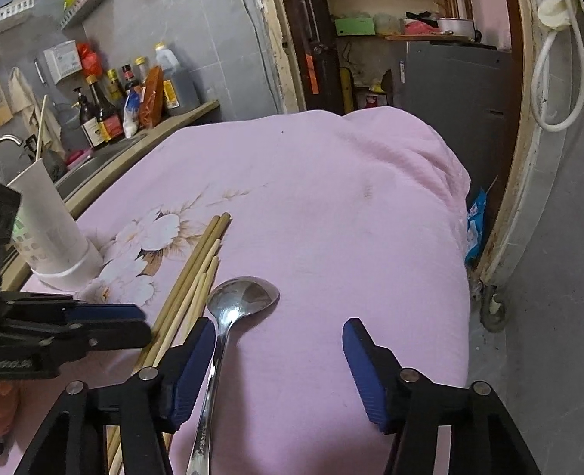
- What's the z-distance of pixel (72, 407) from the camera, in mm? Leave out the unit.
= 44
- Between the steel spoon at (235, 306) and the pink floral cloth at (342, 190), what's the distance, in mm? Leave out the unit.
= 134
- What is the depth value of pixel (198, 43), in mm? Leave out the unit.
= 598
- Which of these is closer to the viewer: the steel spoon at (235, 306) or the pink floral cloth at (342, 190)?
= steel spoon
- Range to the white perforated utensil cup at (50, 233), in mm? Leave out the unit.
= 167
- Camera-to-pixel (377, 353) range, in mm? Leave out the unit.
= 87
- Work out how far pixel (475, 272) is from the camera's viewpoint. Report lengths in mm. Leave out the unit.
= 897
